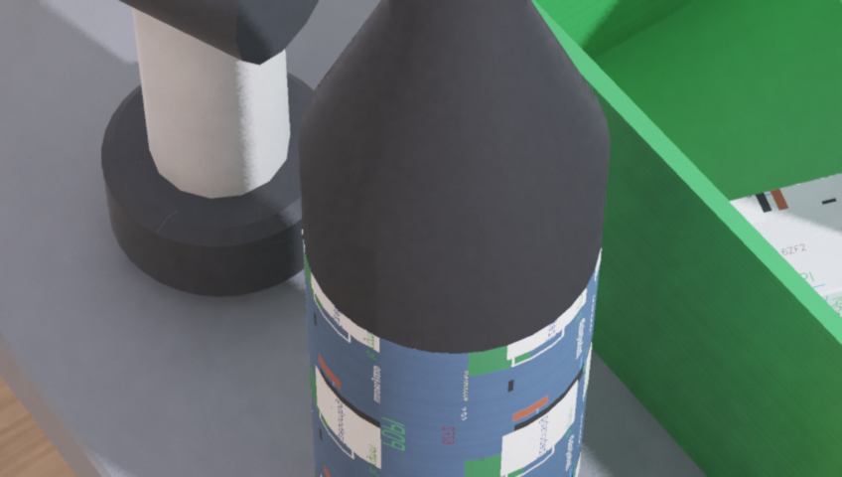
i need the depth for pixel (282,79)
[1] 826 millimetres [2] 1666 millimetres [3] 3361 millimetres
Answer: [1]
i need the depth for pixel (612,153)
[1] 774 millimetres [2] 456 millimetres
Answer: [1]
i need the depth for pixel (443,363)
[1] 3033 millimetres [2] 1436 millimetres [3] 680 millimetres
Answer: [3]
